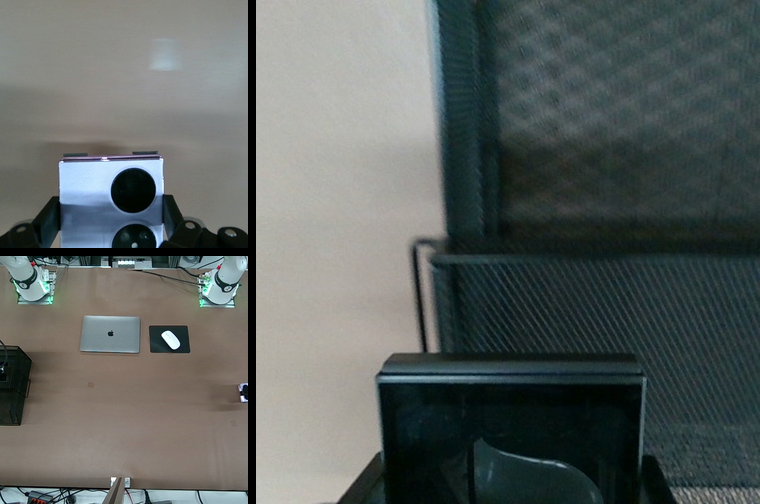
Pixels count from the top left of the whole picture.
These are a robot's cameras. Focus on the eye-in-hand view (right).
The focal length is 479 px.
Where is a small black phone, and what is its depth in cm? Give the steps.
Location: (510, 468)
Endpoints: (385, 472), (638, 472)
Size in the image = 638 - 385 = 253 px
Physical size ≈ 7.3 cm
Depth = focal length · physical size / size in the image = 479 · 7.3 / 253 = 13.8 cm
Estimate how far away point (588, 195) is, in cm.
30.6
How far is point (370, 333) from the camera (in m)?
0.347
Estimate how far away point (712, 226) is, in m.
0.314
